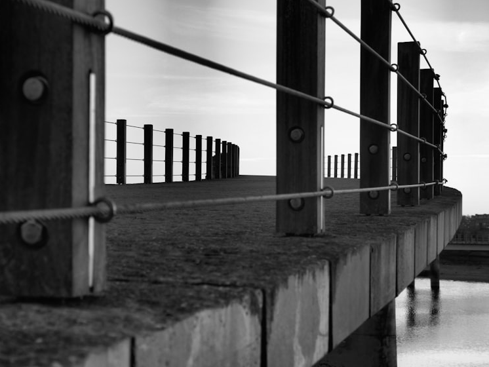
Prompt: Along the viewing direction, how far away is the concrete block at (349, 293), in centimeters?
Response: 497.7

